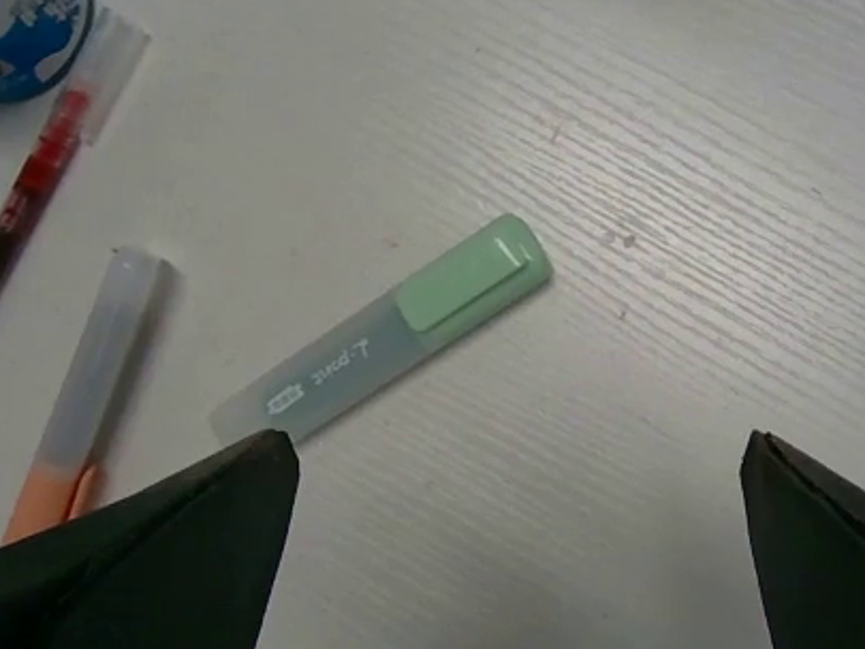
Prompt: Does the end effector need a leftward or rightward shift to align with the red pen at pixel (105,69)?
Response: left

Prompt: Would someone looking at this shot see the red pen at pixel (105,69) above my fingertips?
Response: yes

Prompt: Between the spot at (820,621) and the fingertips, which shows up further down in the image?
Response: the spot at (820,621)

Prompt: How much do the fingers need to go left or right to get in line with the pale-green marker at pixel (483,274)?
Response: 1.5 centimeters left

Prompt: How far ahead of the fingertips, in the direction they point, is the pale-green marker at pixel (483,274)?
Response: 9.6 centimeters

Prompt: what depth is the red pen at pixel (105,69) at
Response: 28.4 centimeters

